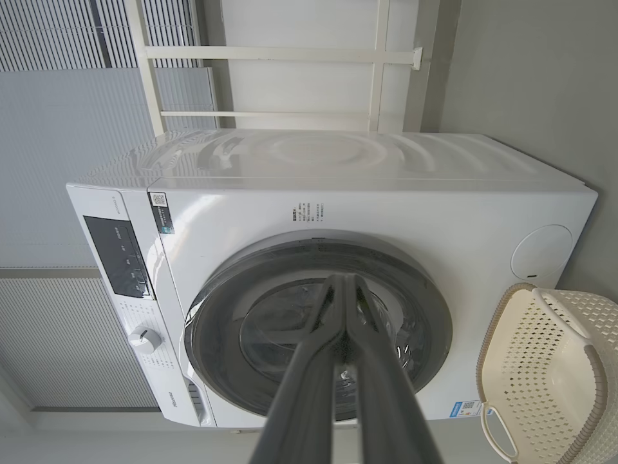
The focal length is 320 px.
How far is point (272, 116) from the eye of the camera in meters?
1.13

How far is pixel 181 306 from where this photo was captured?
536 millimetres

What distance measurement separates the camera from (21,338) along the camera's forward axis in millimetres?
1679

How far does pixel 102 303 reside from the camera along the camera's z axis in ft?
5.12

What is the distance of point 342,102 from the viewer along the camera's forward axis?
1110 mm

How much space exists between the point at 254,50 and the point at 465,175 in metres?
0.82

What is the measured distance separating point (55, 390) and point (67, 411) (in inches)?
8.59

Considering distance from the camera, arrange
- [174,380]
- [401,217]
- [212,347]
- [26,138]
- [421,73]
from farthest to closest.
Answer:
[26,138] > [421,73] > [174,380] > [212,347] > [401,217]

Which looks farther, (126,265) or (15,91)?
(15,91)

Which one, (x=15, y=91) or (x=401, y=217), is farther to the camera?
(x=15, y=91)

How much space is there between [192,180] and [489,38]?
0.81 metres

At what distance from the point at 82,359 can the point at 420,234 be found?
6.571 feet

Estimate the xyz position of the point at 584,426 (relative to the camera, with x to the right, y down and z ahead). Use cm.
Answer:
(30.4, 21.6, 31.4)

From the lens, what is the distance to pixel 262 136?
67.9 centimetres

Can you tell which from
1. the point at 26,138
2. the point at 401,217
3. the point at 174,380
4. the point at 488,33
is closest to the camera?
the point at 401,217

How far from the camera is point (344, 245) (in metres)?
0.43

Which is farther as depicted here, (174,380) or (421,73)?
(421,73)

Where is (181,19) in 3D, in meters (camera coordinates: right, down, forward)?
(-0.402, -0.669, 1.009)

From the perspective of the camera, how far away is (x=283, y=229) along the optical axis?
0.46 m

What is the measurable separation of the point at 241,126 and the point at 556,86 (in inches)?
37.06

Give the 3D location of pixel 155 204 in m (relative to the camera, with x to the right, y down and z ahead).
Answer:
(-0.208, -0.037, 0.445)

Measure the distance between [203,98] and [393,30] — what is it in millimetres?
691

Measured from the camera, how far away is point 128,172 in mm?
486
